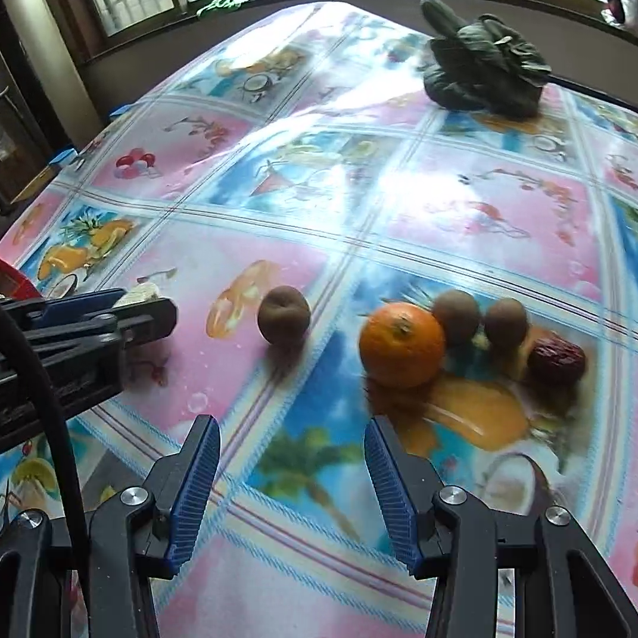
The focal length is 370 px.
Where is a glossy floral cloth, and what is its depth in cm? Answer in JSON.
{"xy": [298, 158], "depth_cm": 26.4}
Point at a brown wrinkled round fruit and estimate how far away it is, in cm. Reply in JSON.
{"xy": [285, 311], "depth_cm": 15.2}
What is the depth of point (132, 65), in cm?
130.5
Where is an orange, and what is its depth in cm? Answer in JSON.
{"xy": [401, 338], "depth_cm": 12.6}
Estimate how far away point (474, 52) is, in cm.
24.2
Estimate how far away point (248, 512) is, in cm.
12.7
